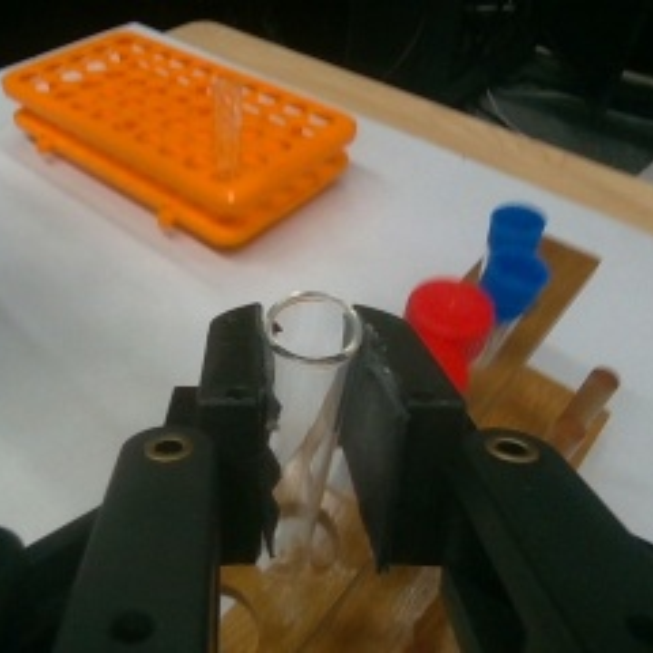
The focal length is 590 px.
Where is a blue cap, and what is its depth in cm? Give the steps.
Pixel: (512, 278)
Edges: (488, 259), (532, 304)
Apparent size = √((532 - 488)² + (304 - 259)²) = 63 px
True size ≈ 1.7 cm
Depth = focal length · true size / apparent size = 590 · 1.7 / 63 = 15.9 cm
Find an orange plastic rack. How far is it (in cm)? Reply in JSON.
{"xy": [118, 99], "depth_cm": 40.8}
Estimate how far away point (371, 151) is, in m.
0.44
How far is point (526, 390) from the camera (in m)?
0.27
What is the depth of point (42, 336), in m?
0.32
